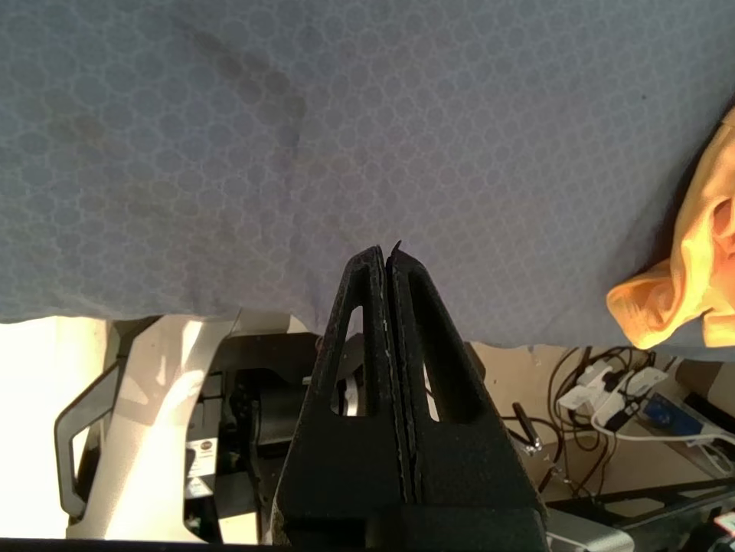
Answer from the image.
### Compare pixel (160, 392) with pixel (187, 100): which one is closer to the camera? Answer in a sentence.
Measured from the camera, the closer of pixel (160, 392) and pixel (187, 100) is pixel (187, 100).

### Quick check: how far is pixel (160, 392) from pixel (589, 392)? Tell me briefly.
Pixel (160, 392) and pixel (589, 392) sit about 1034 mm from each other.

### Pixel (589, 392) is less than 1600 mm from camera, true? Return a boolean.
True

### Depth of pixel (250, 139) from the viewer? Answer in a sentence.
The distance between the camera and pixel (250, 139) comes out to 136 mm.

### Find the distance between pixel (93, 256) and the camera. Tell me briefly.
The distance from the camera to pixel (93, 256) is 131 mm.

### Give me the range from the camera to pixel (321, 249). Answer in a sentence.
Relative to the camera, pixel (321, 249) sits at a depth of 168 mm.

